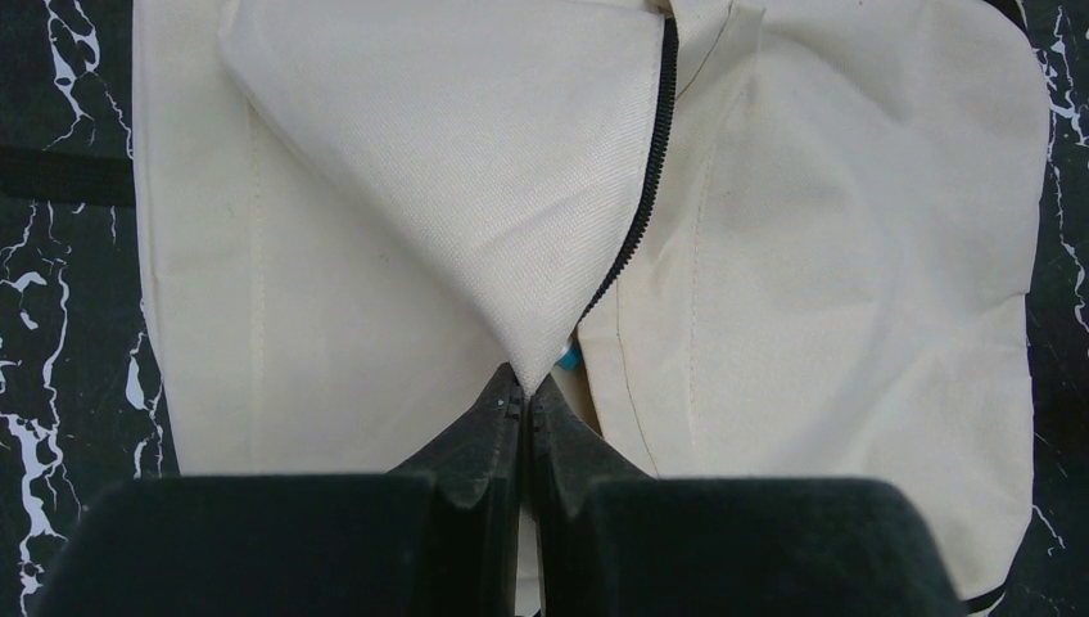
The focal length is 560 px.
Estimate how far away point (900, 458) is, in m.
0.245
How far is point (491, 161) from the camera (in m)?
0.148
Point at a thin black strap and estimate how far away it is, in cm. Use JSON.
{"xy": [54, 176], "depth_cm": 28.7}
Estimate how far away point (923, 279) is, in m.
0.246
